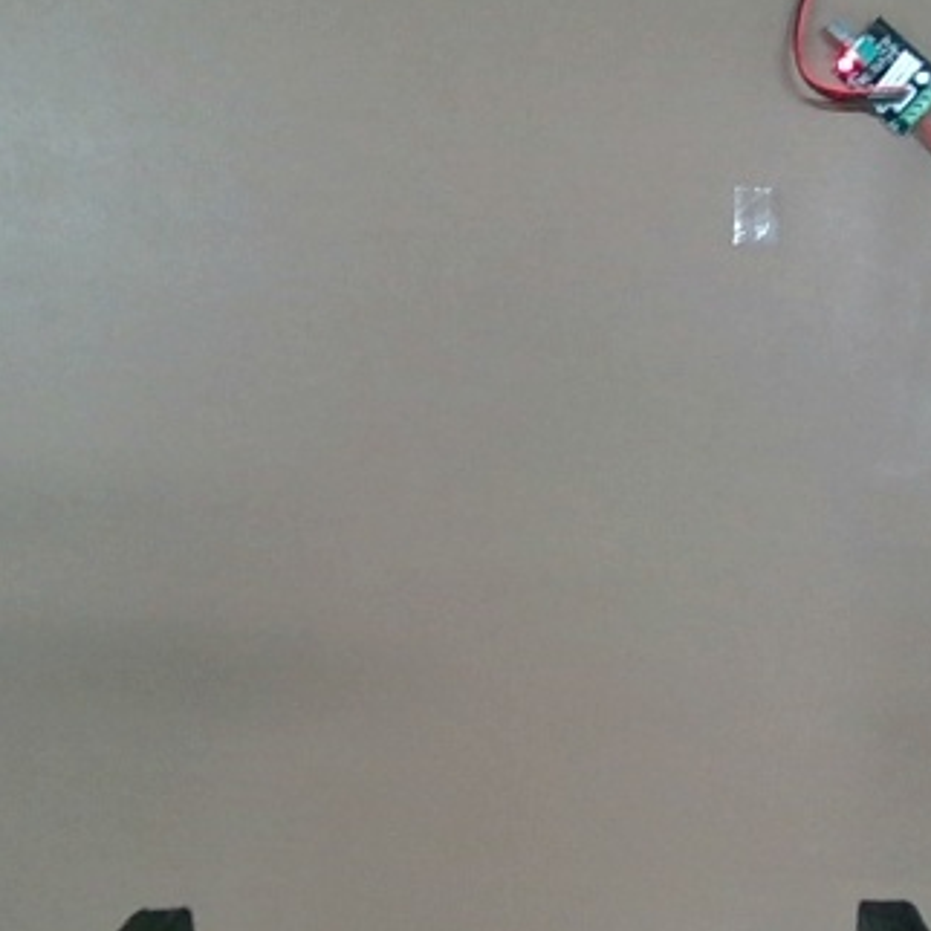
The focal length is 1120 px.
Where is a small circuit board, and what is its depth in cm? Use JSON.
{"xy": [880, 62], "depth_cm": 55.5}
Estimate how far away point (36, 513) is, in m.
0.58
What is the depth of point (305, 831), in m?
0.61
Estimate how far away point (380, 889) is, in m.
0.62
